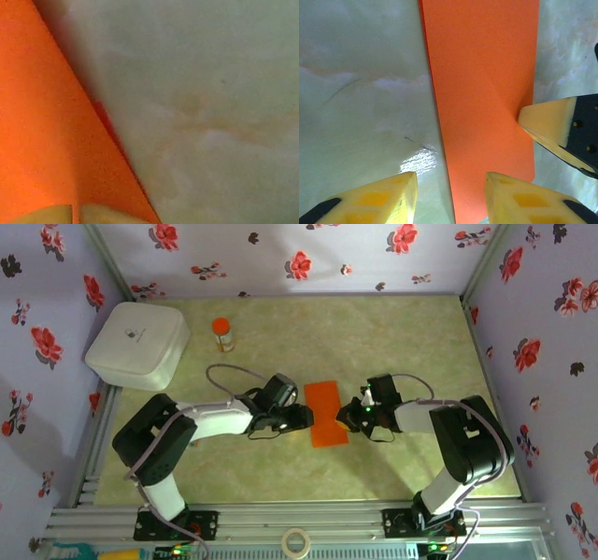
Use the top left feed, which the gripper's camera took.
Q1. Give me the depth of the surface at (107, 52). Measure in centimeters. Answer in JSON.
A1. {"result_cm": 7.0}

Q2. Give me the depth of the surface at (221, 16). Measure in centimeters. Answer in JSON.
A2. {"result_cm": 5.5}

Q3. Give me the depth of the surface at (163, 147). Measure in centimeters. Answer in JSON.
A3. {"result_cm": 7.3}

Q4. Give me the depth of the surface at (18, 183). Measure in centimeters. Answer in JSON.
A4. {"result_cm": 11.0}

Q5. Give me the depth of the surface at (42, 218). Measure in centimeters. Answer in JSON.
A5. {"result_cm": 8.3}

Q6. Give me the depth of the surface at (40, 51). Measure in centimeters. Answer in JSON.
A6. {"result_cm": 7.9}

